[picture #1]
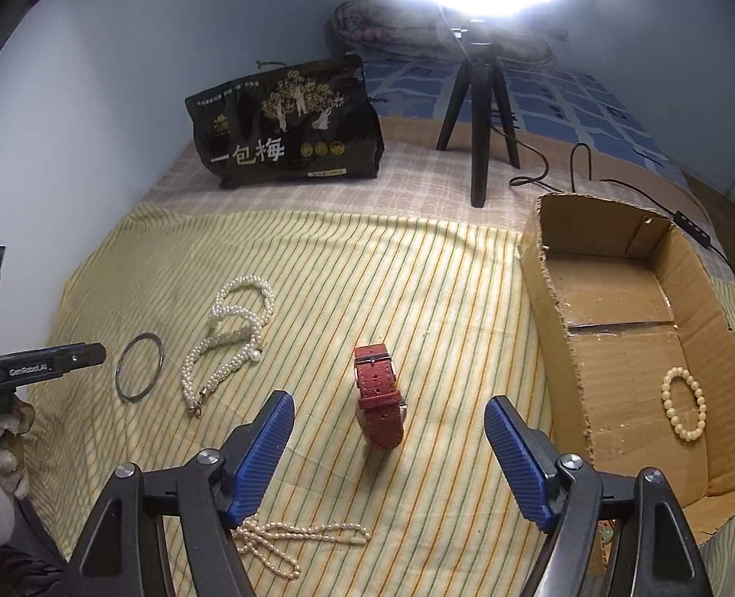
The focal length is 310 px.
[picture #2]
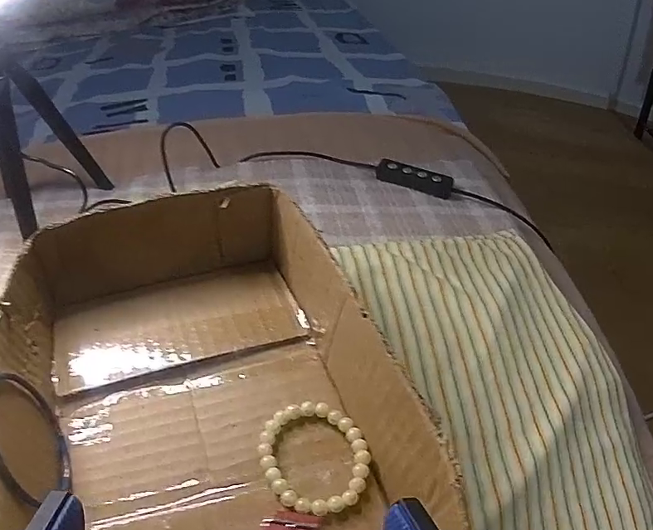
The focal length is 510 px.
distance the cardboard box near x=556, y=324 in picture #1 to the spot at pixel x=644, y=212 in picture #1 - 17.5 cm.
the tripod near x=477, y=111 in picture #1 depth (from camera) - 26.4 cm.
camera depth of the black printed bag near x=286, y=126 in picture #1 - 31.7 cm.
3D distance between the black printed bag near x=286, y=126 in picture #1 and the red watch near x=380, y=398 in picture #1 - 31.8 cm.
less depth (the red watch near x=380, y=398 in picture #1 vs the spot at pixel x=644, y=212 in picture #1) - The red watch near x=380, y=398 in picture #1.
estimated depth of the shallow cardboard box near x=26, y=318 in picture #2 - 25.6 cm.
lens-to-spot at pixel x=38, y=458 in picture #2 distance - 20.4 cm.
